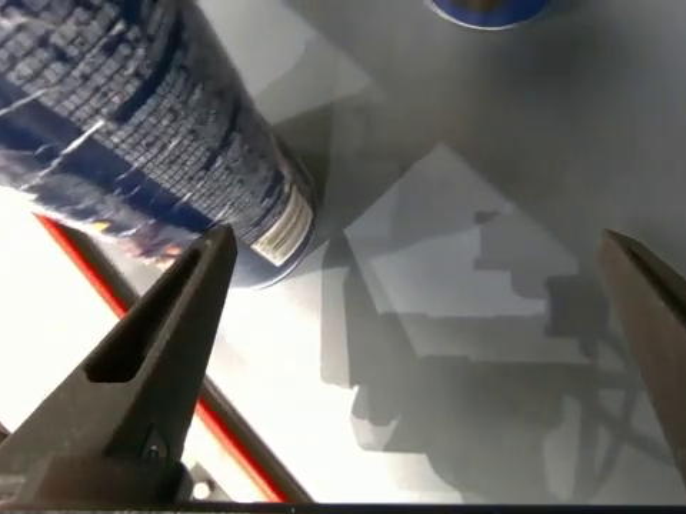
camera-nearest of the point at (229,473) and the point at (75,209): the point at (75,209)
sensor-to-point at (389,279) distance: 20 cm
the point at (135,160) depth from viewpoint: 9 cm
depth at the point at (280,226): 16 cm
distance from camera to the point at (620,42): 21 cm
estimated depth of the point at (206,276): 10 cm
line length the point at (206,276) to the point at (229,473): 12 cm
